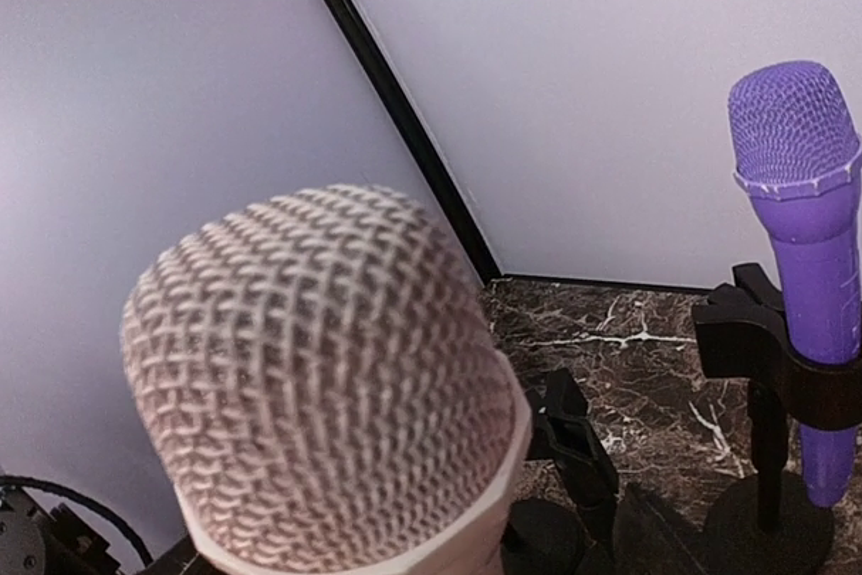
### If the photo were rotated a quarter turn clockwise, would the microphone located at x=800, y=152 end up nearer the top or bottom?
Bottom.

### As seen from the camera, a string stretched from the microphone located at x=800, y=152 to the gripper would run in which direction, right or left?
Left.

